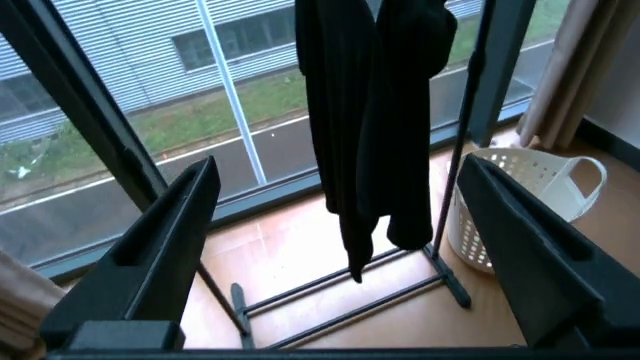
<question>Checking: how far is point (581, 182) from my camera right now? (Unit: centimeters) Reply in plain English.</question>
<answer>Point (581, 182) sits 144.2 centimeters from the camera.</answer>
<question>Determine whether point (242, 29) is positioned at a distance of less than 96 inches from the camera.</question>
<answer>yes</answer>
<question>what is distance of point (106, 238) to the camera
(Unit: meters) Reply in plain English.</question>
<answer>The range from the camera to point (106, 238) is 1.564 meters.</answer>
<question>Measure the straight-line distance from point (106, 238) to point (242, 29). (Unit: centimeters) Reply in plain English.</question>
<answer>The estimated distance from point (242, 29) to point (106, 238) is 120.8 centimeters.</answer>
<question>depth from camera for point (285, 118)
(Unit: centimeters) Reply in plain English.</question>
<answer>Measured from the camera, point (285, 118) is 142.0 centimeters away.</answer>
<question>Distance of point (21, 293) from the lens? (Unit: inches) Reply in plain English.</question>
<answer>The distance from the camera to point (21, 293) is 46.4 inches.</answer>
